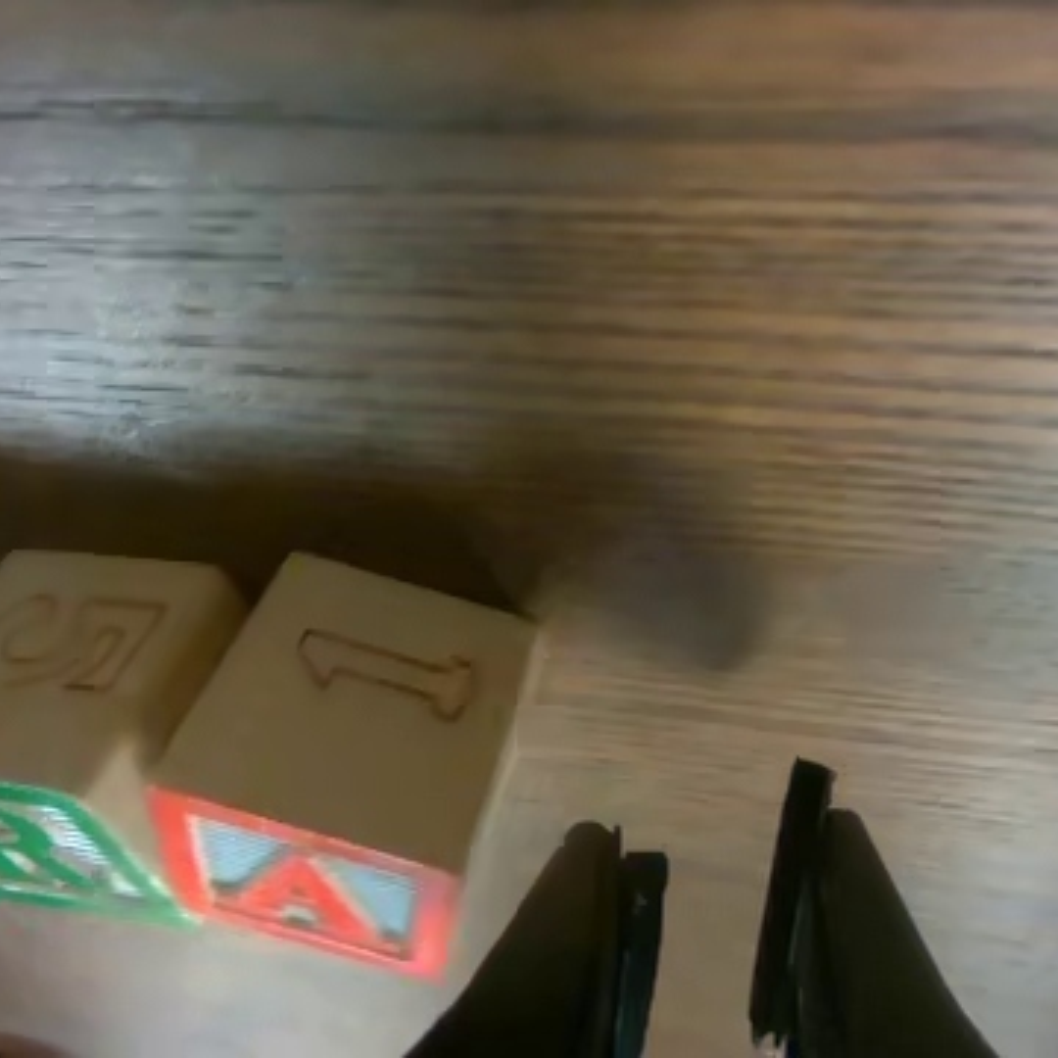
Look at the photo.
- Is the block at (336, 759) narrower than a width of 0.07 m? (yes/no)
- yes
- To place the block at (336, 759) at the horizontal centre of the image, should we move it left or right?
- right
